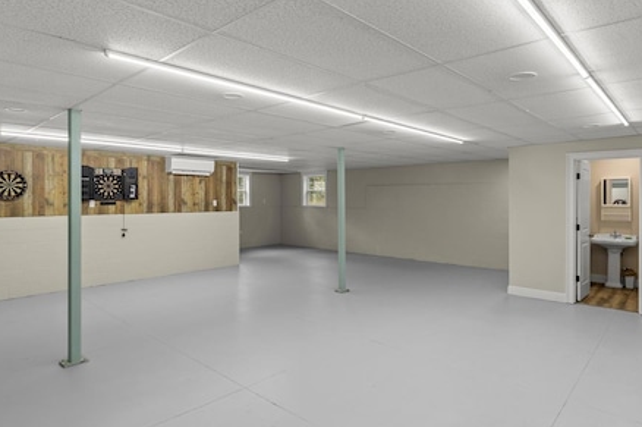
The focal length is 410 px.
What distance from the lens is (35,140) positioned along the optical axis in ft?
18.4

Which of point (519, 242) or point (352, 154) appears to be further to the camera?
point (352, 154)

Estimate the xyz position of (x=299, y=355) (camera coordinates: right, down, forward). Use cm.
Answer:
(-20, 131, 385)

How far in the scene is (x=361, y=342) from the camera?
4.22m

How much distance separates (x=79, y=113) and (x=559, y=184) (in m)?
6.18

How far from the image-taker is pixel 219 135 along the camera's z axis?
5.46 metres

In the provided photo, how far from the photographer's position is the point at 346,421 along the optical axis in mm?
2723

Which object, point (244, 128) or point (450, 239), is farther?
point (450, 239)

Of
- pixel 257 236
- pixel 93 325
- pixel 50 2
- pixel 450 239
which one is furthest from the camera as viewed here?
pixel 257 236

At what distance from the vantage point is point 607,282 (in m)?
7.30

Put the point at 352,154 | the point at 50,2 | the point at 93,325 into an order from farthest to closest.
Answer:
the point at 352,154 > the point at 93,325 > the point at 50,2

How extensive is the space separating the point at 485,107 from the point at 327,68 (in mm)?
1865

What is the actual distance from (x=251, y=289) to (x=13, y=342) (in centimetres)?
321

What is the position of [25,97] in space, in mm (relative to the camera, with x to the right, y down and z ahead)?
(-2403, -943, 3235)

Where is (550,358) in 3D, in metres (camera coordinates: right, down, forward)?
(2.07, 1.31, 3.85)

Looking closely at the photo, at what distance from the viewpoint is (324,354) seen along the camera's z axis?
12.8ft

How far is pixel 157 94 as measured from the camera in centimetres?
321

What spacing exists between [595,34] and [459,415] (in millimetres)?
2416

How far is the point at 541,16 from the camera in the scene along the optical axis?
1.86 meters

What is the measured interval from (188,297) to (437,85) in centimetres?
474

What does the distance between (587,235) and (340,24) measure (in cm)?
618

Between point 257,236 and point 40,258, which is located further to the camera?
point 257,236

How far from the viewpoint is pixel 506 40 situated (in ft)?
7.07
